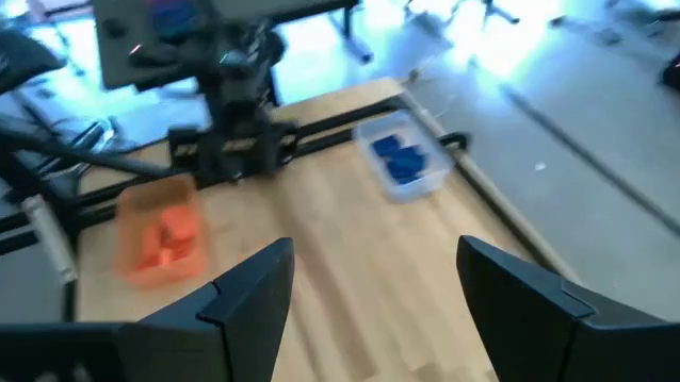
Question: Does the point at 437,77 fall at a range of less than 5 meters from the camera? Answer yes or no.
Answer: Yes

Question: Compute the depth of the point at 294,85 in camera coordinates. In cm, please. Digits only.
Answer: 237.0

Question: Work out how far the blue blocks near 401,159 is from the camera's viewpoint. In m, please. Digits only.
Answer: 0.709

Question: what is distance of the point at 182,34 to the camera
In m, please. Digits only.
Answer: 0.928

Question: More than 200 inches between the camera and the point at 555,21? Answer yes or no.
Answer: No

